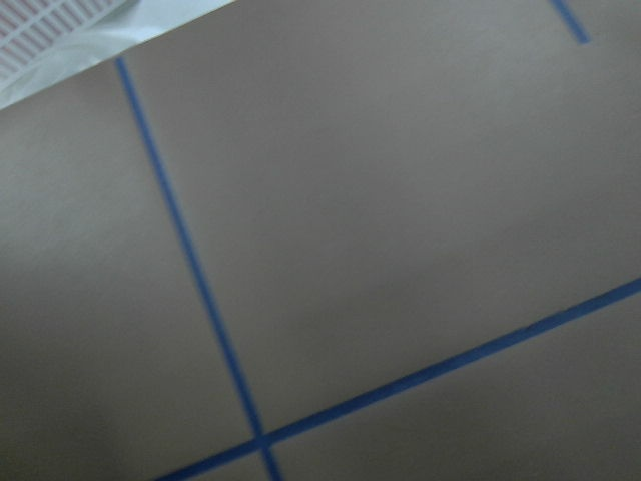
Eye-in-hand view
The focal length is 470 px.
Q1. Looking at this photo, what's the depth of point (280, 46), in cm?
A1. roughly 45.1 cm

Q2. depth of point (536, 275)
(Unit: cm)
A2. roughly 38.0 cm

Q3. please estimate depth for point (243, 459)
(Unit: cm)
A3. roughly 37.9 cm

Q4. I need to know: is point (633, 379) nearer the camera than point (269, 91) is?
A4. yes

